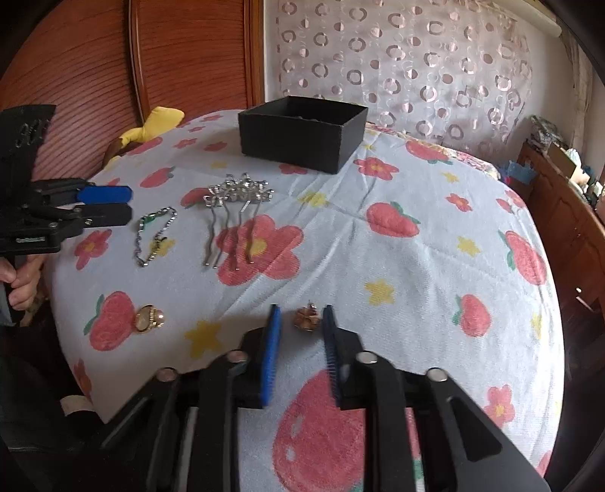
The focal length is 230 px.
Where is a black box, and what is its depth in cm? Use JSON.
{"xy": [302, 130], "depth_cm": 21.5}
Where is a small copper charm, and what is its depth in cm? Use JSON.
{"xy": [307, 320], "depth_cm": 12.7}
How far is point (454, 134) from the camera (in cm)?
148.0
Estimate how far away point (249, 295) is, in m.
0.140
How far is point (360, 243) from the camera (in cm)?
17.1
